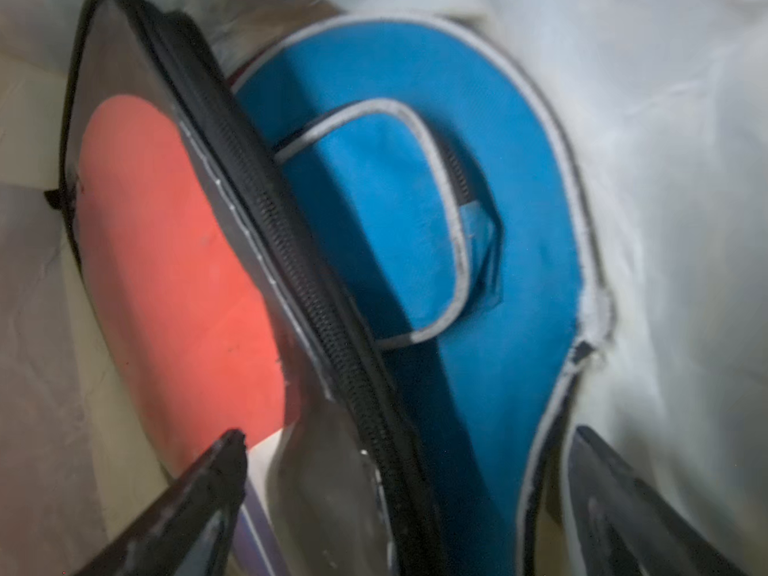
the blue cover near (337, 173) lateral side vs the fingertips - Left
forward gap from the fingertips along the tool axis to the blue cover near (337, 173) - 2.7 inches
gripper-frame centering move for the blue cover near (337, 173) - Left by 1.0 inches, up by 1.8 inches
